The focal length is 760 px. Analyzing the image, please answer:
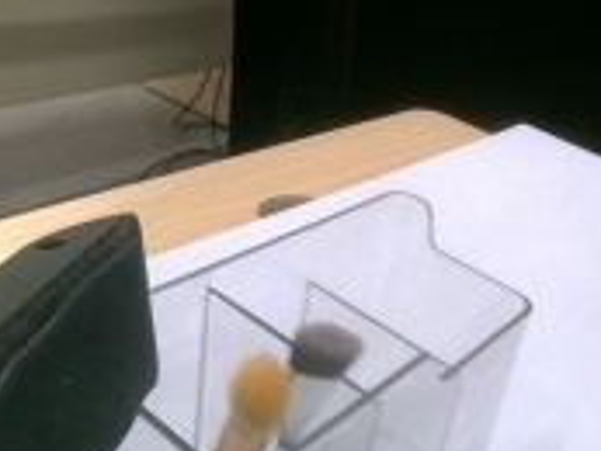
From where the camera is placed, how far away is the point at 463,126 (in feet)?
2.170

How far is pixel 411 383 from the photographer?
18.1 cm

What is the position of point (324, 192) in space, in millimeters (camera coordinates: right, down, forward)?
(18, -23, 519)

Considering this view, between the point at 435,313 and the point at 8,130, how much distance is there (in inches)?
71.96

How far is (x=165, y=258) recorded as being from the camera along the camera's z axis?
1.272ft

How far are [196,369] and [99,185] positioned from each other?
175.2cm

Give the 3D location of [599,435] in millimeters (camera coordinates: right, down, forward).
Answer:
(127, 90, 307)

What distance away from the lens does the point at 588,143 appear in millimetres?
1295

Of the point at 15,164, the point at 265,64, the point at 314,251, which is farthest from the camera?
the point at 15,164

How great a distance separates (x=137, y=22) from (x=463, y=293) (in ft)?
5.224

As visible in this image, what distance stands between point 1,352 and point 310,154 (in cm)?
51.3

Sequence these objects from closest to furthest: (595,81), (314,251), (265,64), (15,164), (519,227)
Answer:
(314,251) → (519,227) → (595,81) → (265,64) → (15,164)

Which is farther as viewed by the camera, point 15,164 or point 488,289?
point 15,164

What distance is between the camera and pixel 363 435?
173 mm

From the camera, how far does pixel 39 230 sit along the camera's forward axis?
1.438 feet

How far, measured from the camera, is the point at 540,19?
4.256 ft

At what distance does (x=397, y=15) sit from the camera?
60.51 inches

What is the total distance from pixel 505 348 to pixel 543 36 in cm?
119.8

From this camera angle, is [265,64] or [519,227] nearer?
[519,227]

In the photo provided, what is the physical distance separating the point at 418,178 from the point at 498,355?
0.961 ft

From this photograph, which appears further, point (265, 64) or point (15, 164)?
point (15, 164)

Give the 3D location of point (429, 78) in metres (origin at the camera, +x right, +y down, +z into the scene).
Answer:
(0.266, -0.304, 1.523)

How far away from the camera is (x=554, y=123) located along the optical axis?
52.62 inches
